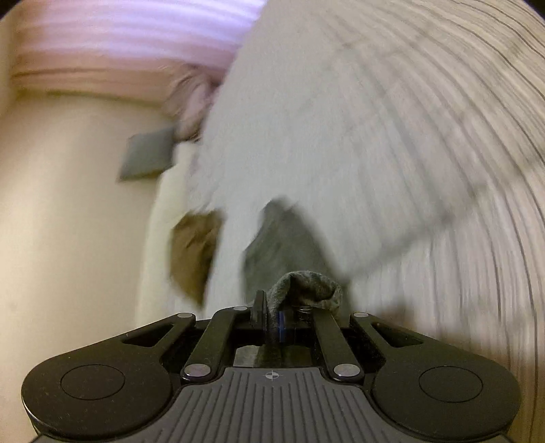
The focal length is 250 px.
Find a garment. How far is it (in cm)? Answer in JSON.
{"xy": [290, 245], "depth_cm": 30.2}
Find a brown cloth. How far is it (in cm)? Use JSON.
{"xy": [194, 249], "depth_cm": 71.7}
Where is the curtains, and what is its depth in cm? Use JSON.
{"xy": [119, 41], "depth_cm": 122.0}
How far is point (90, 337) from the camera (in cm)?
100.6
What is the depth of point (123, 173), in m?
1.46
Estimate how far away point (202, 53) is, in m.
1.48
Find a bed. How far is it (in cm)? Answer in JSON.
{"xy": [409, 136], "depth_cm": 17.8}
